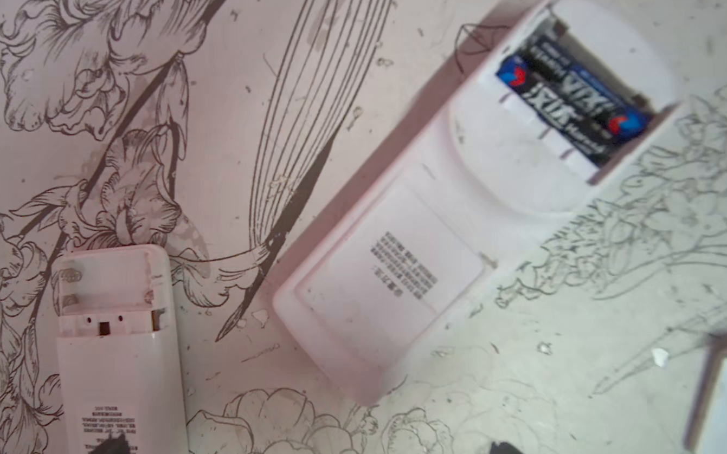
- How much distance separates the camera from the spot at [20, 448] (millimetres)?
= 156
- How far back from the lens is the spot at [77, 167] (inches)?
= 6.3
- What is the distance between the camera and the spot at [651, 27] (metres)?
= 0.151
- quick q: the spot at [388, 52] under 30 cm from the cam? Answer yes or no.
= yes
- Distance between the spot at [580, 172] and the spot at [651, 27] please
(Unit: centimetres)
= 5.9
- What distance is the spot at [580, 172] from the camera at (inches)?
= 5.3
